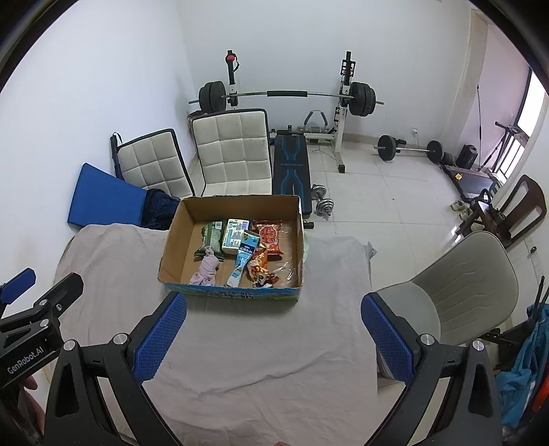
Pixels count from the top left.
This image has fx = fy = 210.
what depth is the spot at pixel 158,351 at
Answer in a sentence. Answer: I'd say 78 mm.
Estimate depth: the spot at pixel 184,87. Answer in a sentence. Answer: The spot at pixel 184,87 sits about 1519 mm away.
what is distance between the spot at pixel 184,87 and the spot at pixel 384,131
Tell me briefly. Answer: Somewhere around 2189 mm.
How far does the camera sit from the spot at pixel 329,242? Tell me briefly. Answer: Somewhere near 606 mm.
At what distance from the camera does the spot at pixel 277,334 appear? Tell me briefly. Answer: Roughly 466 mm.
